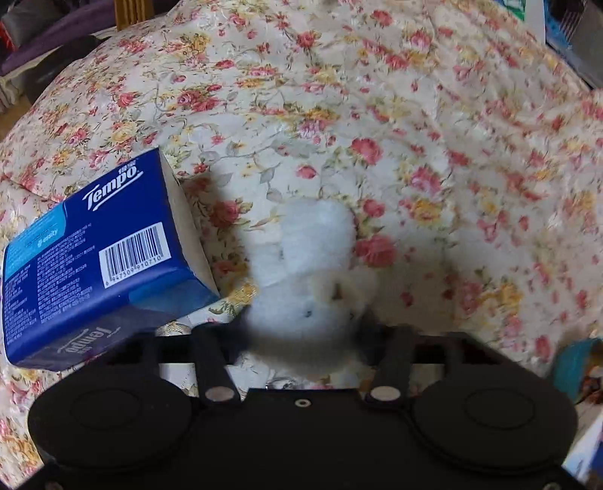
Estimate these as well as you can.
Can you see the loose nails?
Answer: no
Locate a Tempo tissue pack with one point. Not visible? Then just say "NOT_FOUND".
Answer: x=101, y=256
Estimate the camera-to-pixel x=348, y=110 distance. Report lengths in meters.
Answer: 0.242 meters
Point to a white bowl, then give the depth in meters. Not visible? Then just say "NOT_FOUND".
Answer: NOT_FOUND
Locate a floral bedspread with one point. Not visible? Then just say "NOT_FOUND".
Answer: x=377, y=94
